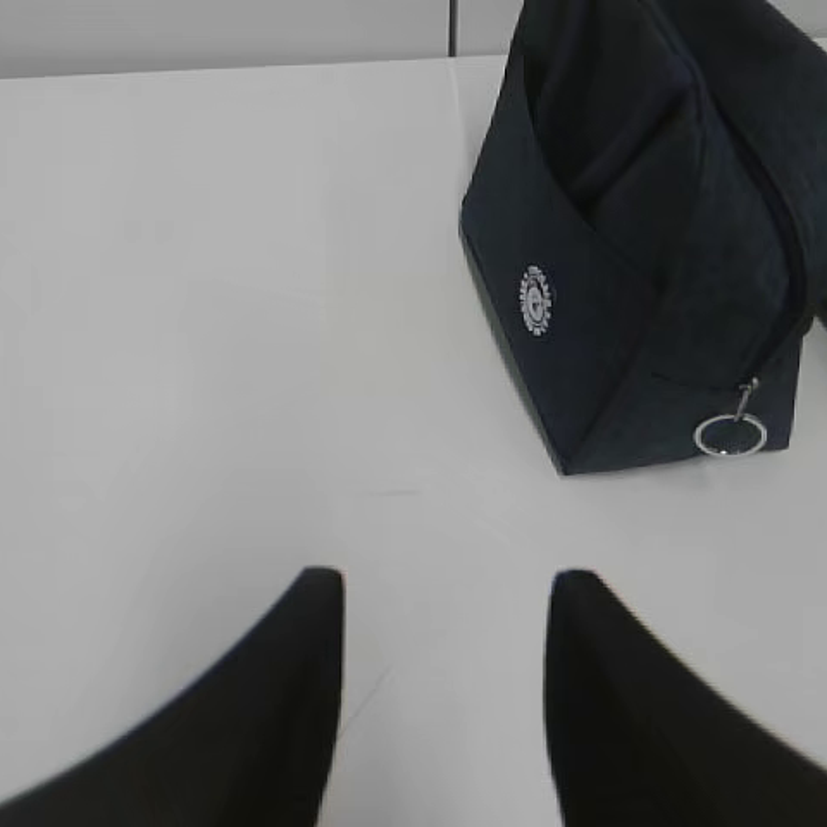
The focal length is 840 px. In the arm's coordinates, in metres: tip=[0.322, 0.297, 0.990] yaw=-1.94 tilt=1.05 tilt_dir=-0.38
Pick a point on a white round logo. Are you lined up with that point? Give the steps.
White round logo: pixel (536, 297)
Going straight down, the gripper lands: below the image
Error right in the image ≈ 0.046 m
Error up in the image ≈ 0.223 m
Image right, in the arm's axes = (cos(yaw), sin(yaw)) = (cos(-1.94), sin(-1.94)) = (-0.361, -0.933)
Image up, in the arm's axes = (-sin(yaw), cos(yaw)) = (0.933, -0.361)
Move = error right × image right + error up × image up = 0.046 × (-0.361, -0.933) + 0.223 × (0.933, -0.361) = (0.191, -0.123) m
Goal = tip + move = (0.322, 0.297) + (0.191, -0.123) = (0.513, 0.174) m
Distance to move = √(0.191² + (-0.123)²) = 0.227 m
Lined up (within 0.02 m)? 0.227 ≥ 0.02, so no
